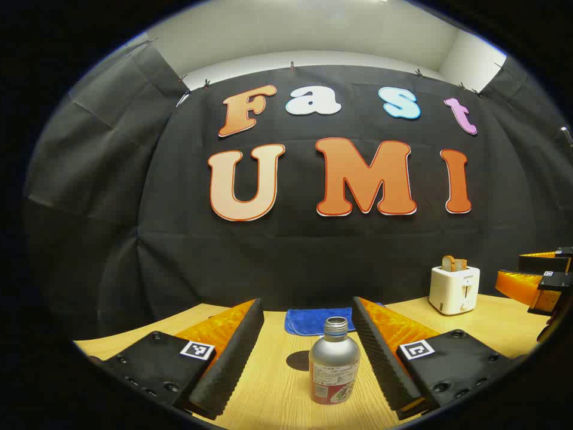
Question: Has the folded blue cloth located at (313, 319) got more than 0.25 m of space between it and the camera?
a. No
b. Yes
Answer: b. Yes

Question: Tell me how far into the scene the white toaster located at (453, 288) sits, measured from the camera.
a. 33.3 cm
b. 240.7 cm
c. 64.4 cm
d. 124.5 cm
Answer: a. 33.3 cm

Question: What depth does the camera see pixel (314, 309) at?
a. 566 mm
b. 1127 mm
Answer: a. 566 mm

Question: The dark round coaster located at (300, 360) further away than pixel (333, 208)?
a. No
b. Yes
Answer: a. No

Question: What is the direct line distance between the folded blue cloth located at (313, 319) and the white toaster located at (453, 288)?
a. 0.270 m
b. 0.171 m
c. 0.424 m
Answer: c. 0.424 m

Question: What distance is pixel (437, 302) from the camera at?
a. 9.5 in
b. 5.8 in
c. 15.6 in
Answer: c. 15.6 in

